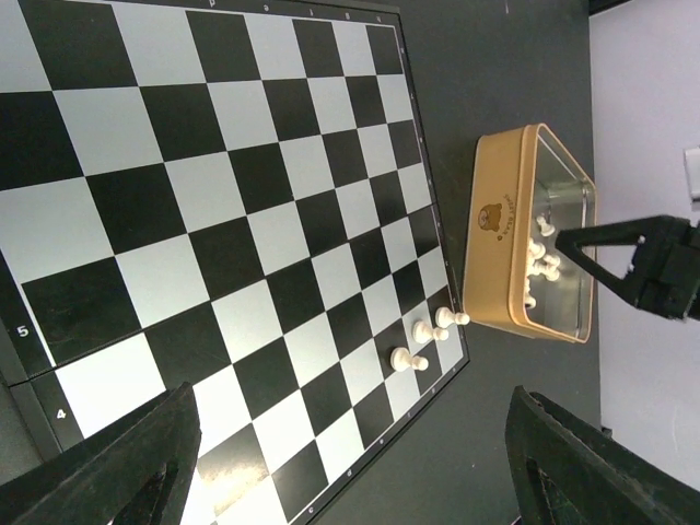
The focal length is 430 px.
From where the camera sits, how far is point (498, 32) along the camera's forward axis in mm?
448

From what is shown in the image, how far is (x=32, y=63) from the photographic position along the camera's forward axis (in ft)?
0.492

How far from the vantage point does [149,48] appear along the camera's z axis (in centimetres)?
17.8

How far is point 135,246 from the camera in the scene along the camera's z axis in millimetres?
173

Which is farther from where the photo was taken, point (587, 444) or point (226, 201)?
point (226, 201)

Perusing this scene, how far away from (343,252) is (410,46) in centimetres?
18.9

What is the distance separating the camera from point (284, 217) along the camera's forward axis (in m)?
0.227

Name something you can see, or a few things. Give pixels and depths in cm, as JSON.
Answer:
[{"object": "tan box", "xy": [498, 235], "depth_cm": 36.8}]

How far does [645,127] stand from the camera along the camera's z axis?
2.235 ft

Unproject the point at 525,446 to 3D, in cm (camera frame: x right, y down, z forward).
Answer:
(3.5, 3.6, 8.5)

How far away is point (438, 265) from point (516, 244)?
0.252ft

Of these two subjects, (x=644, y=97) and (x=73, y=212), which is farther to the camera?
(x=644, y=97)

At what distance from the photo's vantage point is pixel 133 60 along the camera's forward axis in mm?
174

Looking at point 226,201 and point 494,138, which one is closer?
point 226,201

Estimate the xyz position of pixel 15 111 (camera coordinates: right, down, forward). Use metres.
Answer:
(-0.116, -0.053, 0.146)

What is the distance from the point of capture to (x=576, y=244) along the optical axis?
345 millimetres

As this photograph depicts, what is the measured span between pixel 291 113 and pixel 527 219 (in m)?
0.220

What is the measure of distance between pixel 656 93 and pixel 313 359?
73.9cm
